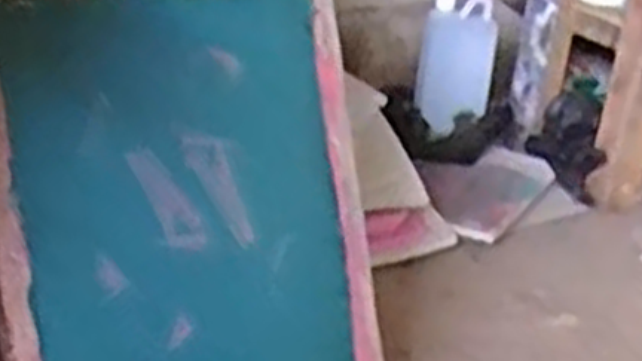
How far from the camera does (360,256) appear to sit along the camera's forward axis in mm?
1090

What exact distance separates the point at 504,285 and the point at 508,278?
1.8 cm

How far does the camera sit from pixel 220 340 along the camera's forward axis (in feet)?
3.370

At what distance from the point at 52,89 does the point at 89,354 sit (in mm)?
228

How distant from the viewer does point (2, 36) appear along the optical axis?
3.008 ft

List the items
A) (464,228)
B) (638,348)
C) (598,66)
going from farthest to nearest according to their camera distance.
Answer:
(598,66), (464,228), (638,348)

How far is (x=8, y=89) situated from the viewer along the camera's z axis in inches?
36.47

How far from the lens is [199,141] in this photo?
3.403 ft

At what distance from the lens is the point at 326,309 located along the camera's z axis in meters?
1.073

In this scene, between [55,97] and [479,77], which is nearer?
[55,97]

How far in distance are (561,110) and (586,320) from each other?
0.377 m

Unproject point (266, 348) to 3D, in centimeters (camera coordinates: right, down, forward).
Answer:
(-5.0, 15.4, 104.2)

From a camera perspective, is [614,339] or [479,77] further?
[479,77]

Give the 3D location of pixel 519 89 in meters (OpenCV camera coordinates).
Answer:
(0.271, -0.124, 1.593)

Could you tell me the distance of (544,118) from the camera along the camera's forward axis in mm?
1602

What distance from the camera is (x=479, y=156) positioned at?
160.2 centimetres

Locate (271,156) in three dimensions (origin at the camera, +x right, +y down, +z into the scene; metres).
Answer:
(-0.047, -0.022, 1.063)

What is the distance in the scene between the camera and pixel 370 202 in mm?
1368

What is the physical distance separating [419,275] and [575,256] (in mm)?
220

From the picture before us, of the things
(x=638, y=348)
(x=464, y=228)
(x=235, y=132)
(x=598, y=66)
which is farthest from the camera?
(x=598, y=66)

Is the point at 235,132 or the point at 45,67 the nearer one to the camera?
the point at 45,67

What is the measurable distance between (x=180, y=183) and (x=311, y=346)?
19.6 centimetres

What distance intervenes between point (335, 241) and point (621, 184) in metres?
0.590
